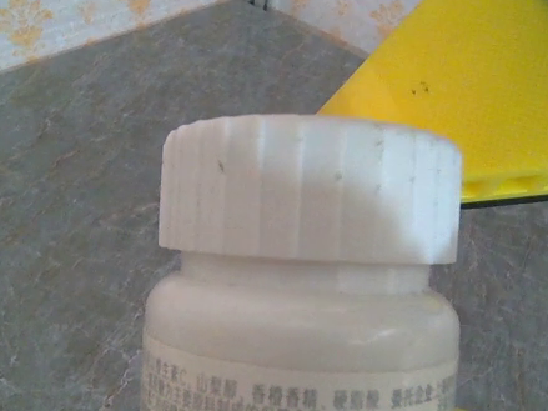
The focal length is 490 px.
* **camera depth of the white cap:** 5.1 cm
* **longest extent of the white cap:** 3.7 cm
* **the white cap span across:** 1.5 cm
